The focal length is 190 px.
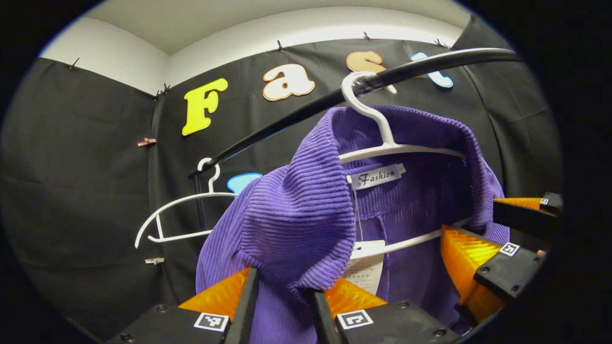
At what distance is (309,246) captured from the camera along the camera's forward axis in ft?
0.362

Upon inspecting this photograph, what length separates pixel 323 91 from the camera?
2.496 ft

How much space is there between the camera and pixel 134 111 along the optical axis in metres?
0.721

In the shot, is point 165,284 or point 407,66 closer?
point 407,66

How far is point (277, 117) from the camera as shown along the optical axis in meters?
0.771

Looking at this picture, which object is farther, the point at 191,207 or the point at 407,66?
the point at 191,207

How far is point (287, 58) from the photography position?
81.6cm

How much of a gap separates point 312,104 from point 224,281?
216mm

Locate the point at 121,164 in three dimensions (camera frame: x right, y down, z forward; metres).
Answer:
(-0.924, -0.057, 0.624)

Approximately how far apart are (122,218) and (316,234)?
1.013 meters

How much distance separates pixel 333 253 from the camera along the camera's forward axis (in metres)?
0.106

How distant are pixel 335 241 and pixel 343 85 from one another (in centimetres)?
15.8

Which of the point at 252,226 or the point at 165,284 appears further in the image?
the point at 165,284

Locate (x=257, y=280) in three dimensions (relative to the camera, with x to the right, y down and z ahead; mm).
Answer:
(-31, 87, 111)

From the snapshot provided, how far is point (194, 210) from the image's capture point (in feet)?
2.524

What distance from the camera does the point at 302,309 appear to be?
10.6 cm

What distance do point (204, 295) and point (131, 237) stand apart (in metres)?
0.981

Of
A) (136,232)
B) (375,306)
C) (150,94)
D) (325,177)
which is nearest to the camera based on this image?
(375,306)

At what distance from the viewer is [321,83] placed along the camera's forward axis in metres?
0.769

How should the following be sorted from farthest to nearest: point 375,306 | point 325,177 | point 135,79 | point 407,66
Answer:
point 135,79 > point 407,66 > point 325,177 > point 375,306

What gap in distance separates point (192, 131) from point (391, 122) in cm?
93.7

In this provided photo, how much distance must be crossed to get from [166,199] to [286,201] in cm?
98.5

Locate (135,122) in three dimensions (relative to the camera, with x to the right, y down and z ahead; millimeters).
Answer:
(-958, -345, 726)
